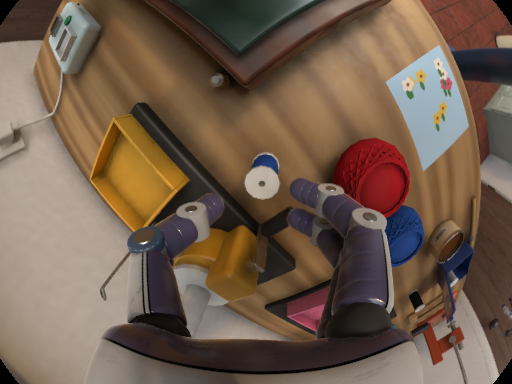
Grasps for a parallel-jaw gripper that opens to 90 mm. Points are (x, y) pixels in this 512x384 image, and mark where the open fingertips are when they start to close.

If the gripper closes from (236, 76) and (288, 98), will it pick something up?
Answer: No

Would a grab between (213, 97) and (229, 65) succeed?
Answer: Yes

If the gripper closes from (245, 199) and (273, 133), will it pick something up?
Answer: Yes

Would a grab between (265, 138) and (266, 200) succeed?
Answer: Yes

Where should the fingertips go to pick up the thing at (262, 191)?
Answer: [[239, 166], [289, 176]]

